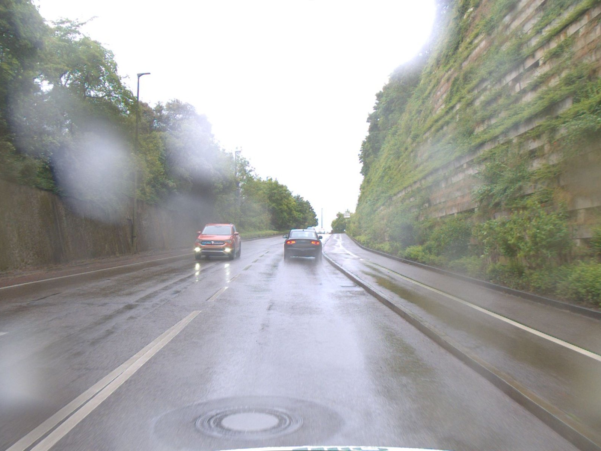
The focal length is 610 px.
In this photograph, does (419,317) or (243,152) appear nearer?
(419,317)

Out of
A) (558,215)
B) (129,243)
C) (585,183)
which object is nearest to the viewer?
(585,183)

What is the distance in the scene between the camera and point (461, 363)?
22.8 feet

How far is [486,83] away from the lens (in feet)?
74.9

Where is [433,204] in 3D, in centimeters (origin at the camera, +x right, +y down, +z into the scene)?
(571, -85, 2595)

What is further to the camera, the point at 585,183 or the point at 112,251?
the point at 112,251

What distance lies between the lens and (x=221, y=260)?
88.5 feet

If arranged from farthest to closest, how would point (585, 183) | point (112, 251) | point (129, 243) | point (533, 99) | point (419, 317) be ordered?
point (129, 243), point (112, 251), point (533, 99), point (585, 183), point (419, 317)

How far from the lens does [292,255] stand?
27.2m

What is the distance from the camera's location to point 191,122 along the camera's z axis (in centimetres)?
3673

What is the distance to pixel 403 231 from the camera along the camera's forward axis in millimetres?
26201

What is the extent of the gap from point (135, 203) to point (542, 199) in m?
20.0

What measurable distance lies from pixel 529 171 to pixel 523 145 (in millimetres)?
1076

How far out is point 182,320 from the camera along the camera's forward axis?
1010 centimetres

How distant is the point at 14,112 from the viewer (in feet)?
71.9

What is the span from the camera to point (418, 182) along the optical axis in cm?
3027

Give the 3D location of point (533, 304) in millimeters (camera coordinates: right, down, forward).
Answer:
(4304, 1390, 11143)

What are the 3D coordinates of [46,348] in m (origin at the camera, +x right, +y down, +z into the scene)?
(-3.20, 1.48, 7.70)

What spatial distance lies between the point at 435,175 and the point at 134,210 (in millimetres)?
14045

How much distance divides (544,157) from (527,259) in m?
2.95

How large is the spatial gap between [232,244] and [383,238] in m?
9.82

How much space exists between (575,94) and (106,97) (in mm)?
20760

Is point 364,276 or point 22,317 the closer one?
point 22,317
